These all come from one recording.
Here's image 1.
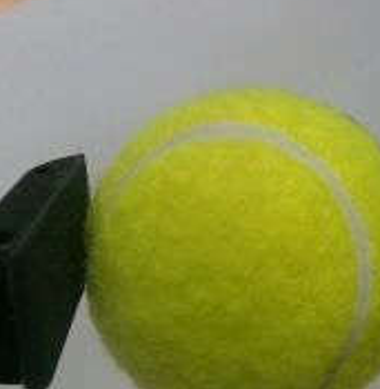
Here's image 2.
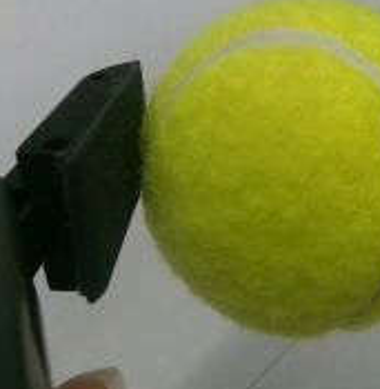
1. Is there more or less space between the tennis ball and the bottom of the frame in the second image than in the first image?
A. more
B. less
A. more
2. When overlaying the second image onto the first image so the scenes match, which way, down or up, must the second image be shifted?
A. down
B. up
A. down
